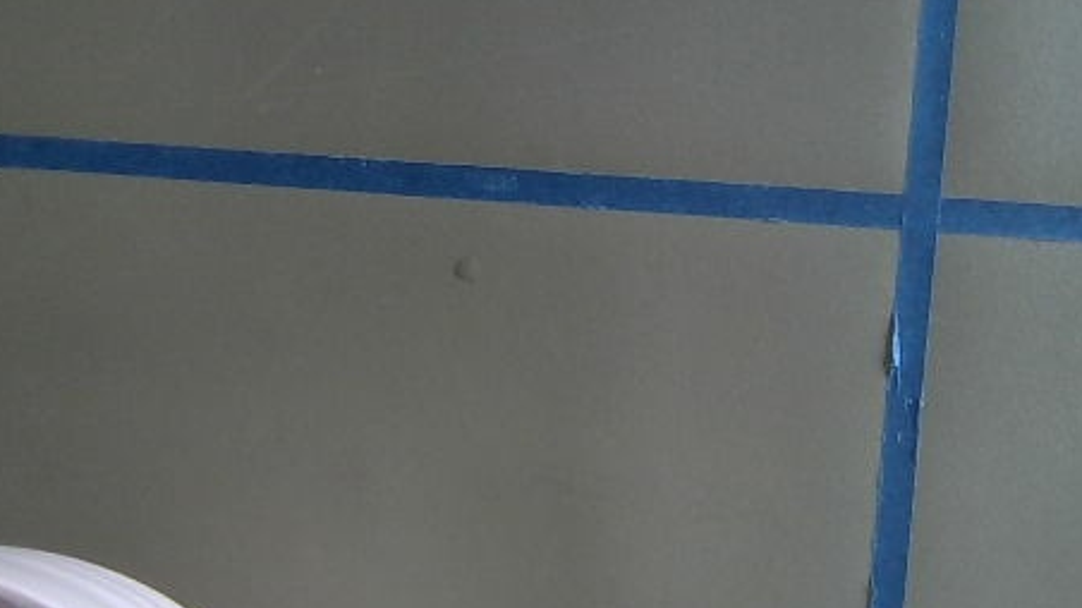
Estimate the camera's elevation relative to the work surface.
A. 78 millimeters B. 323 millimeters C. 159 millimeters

B

